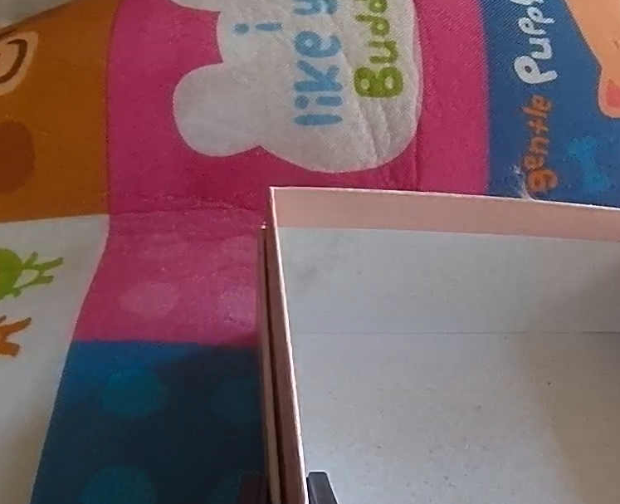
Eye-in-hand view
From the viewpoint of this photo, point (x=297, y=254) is 202 mm away.
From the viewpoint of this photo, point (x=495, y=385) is 209 mm away.
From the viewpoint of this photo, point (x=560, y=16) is 331 mm away.
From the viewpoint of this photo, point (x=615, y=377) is 223 mm away.
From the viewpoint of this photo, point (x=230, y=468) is 191 mm away.
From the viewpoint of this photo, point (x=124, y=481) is 182 mm away.
